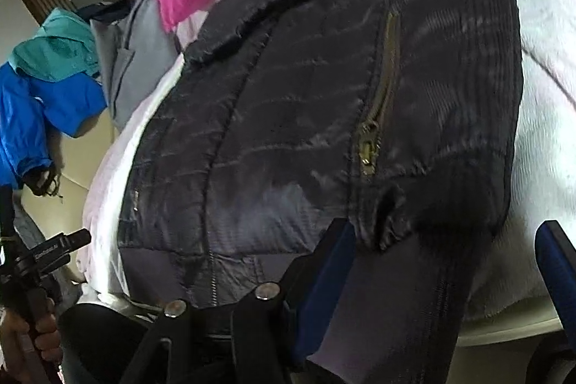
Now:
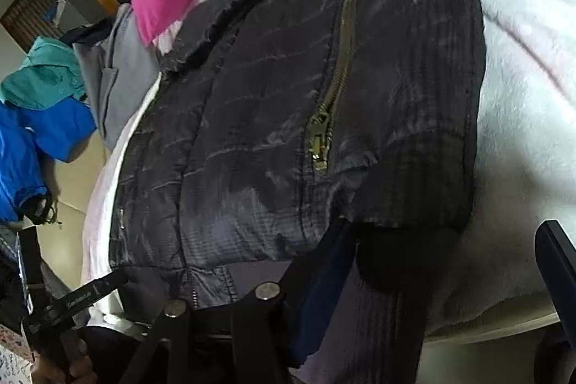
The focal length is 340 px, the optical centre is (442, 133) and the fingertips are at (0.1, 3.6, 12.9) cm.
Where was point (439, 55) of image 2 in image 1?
[489, 83]
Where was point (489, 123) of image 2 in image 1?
[523, 145]
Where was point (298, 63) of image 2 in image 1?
[341, 71]
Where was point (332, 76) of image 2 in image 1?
[377, 88]
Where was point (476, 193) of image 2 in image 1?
[510, 204]
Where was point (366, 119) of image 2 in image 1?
[416, 132]
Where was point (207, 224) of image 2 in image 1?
[244, 215]
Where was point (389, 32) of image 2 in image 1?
[437, 55]
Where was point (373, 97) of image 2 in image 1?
[422, 112]
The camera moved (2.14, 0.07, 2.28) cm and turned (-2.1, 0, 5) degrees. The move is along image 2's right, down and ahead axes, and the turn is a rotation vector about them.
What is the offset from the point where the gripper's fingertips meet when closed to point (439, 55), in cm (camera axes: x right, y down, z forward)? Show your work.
Match in image 1: (489, 83)
Lens distortion: small
With the camera's turn undone = (489, 83) rotated by (2.1, 0, -5) degrees = (484, 66)
Disparity in x = 484 - 439 = 45 px
Pixels from centre = 484 - 442 = 42 px
Depth = (focal length * move right - pixels from centre * move ahead) / disparity = (340 * 2.14 - 42 * 2.28) / 45 = (727.6 - 95.76) / 45 = 631.84 / 45 = 14.0 cm
Right of the camera = (x - centre x) * depth / focal length = (439 - 442) * 14.0 / 340 = -0.1 cm
Down from the camera = (y - centre y) * depth / focal length = (55 - 133) * 14.0 / 340 = -3.2 cm
From the fingertips = (right, down, depth) - fingertips = (-0.1, -3.2, 14.0) - (0.1, 3.6, 12.9) = (-0.2, -6.8, 1.1) cm
Between the fingers? no
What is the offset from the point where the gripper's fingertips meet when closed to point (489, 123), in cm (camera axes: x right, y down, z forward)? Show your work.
Match in image 1: (523, 145)
Lens distortion: small
With the camera's turn undone = (523, 145) rotated by (2.1, 0, -5) degrees = (523, 125)
Disparity in x = 523 - 489 = 34 px
Pixels from centre = 523 - 442 = 81 px
Depth = (focal length * move right - pixels from centre * move ahead) / disparity = (340 * 2.14 - 81 * 2.28) / 34 = (727.6 - 184.68) / 34 = 542.92 / 34 = 16.0 cm
Right of the camera = (x - centre x) * depth / focal length = (489 - 442) * 16.0 / 340 = 2.2 cm
Down from the camera = (y - centre y) * depth / focal length = (123 - 133) * 16.0 / 340 = -0.5 cm
From the fingertips = (right, down, depth) - fingertips = (2.2, -0.5, 16.0) - (0.1, 3.6, 12.9) = (2.1, -4.1, 3.1) cm
Between the fingers? no
